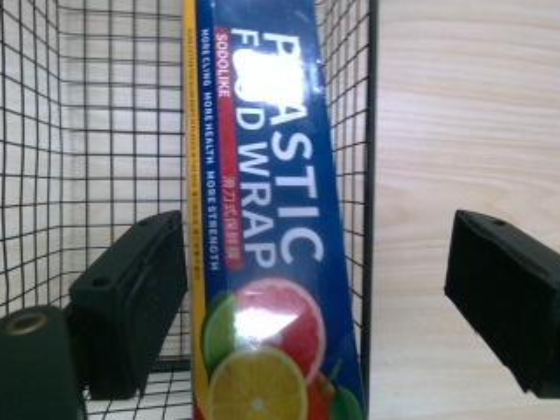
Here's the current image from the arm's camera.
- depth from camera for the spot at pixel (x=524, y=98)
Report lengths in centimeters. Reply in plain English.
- The spot at pixel (x=524, y=98) is at a depth of 25.2 centimeters.
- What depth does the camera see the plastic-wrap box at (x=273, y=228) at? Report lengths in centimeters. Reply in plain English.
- The distance between the lens and the plastic-wrap box at (x=273, y=228) is 11.5 centimeters.
